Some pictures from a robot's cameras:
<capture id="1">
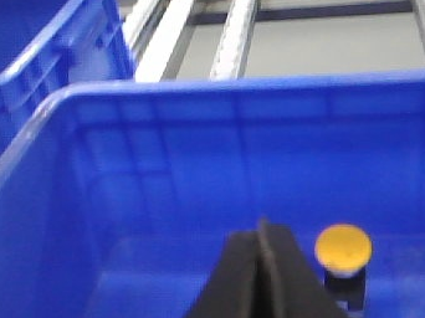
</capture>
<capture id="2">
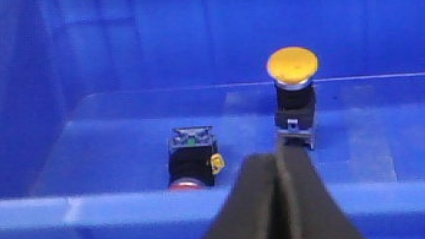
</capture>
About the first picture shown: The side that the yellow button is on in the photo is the right.
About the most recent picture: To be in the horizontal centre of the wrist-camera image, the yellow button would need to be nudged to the left.
